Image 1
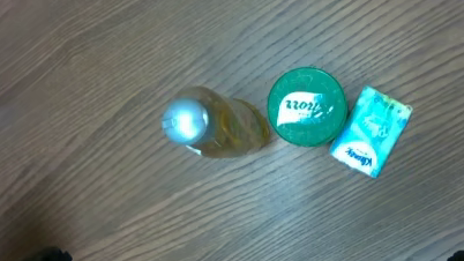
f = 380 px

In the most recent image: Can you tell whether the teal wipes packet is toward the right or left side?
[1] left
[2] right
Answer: 2
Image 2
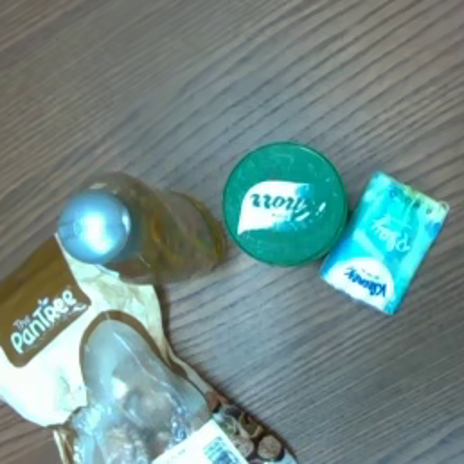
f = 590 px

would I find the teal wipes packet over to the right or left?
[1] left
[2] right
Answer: 2
